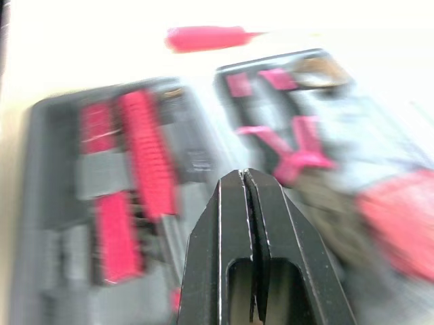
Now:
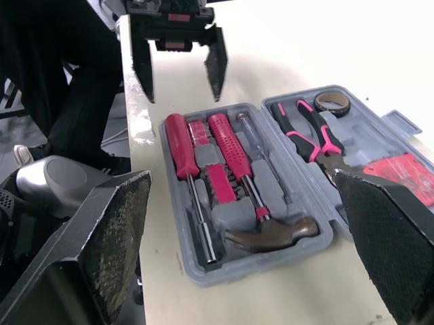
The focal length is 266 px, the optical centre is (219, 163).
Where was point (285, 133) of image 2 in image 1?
[239, 130]
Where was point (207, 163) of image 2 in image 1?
[100, 192]
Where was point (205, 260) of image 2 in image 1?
out of view
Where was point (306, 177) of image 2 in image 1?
hidden
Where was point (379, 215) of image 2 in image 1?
on the gripper
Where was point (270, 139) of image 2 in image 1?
[213, 142]
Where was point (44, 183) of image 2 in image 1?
out of view
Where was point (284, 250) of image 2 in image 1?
out of view
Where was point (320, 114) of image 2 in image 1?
[296, 94]
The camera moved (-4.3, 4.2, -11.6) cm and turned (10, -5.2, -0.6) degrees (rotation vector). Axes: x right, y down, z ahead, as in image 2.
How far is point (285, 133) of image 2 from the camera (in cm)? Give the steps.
Match in image 1: (239, 130)
Lens distortion: small
With the camera's turn undone = (239, 130) rotated by (-10, 5.2, 0.6) degrees = (263, 177)
Shift in y = 177 - 133 = 44 px
Pixels from centre = 177 - 163 = 14 px
Depth = (focal length · move down - pixels from centre · move ahead) / shift = (266 · 4.2 - 14 · (-11.6)) / 44 = (1117.2 - (-162.4)) / 44 = 1279.6 / 44 = 29.1 cm
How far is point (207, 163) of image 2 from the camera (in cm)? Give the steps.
Match in image 1: (100, 192)
Lens distortion: small
With the camera's turn undone = (100, 192) rotated by (-10, 5.2, 0.6) degrees = (124, 237)
Shift in x = 124 - 207 = -83 px
Pixels from centre = 124 - 219 = -95 px
Depth = (focal length · move right - pixels from centre · move ahead) / shift = (266 · (-4.3) - (-95) · (-11.6)) / (-83) = (-1143.8 - 1102) / (-83) = -2245.8 / (-83) = 27.1 cm
